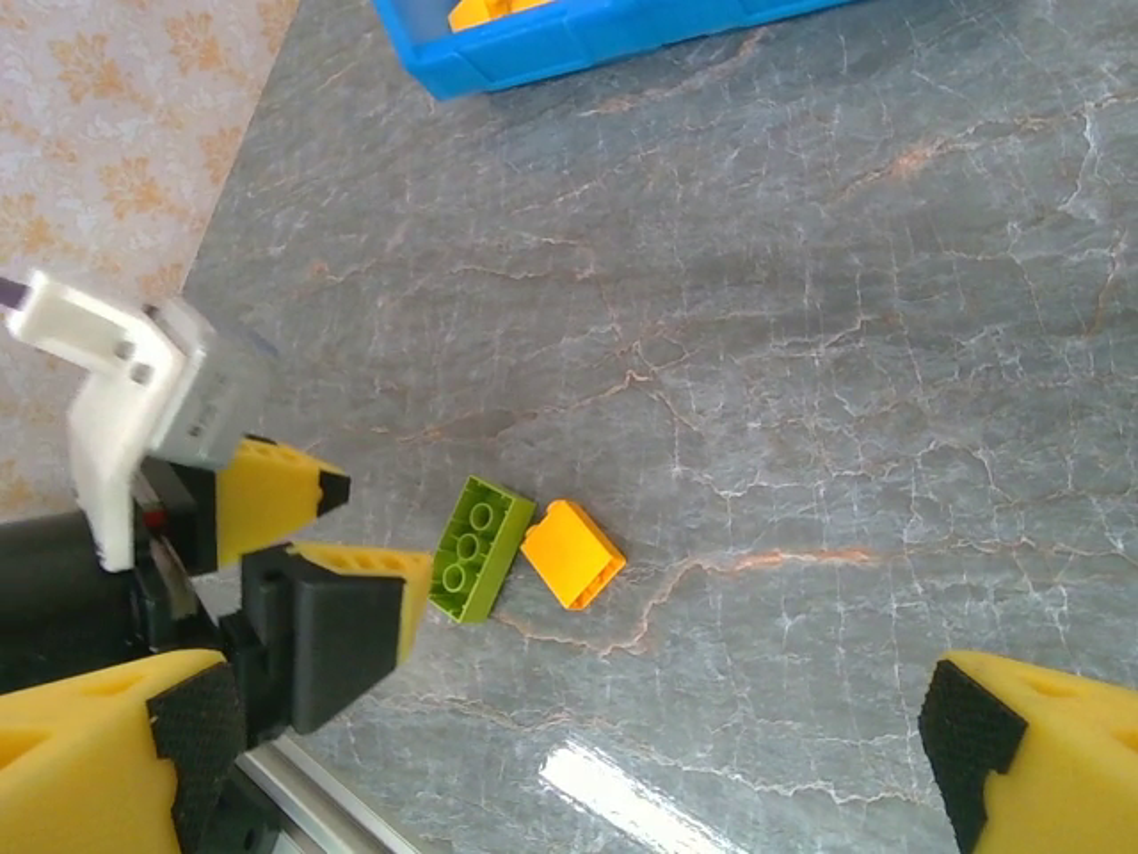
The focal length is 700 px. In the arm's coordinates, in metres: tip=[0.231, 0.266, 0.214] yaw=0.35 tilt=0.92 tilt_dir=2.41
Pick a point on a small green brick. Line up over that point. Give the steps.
Small green brick: pixel (480, 543)
Going straight down, the gripper lands at: (860, 664)
Gap right in the image ≈ -0.159 m
Gap up in the image ≈ 0.054 m
Image right, in the arm's axes = (cos(yaw), sin(yaw)) = (cos(0.35), sin(0.35)) = (0.939, 0.343)
Image up, in the arm's axes = (-sin(yaw), cos(yaw)) = (-0.343, 0.939)
Move = gap right × image right + gap up × image up = -0.159 × (0.939, 0.343) + 0.054 × (-0.343, 0.939) = (-0.168, -0.004) m
Target = tip + move = (0.231, 0.266) + (-0.168, -0.004) = (0.063, 0.262) m
Length of the move = √((-0.168)² + (-0.004)²) = 0.168 m
Already lined up (within 0.02 m)? 0.168 ≥ 0.02, so no
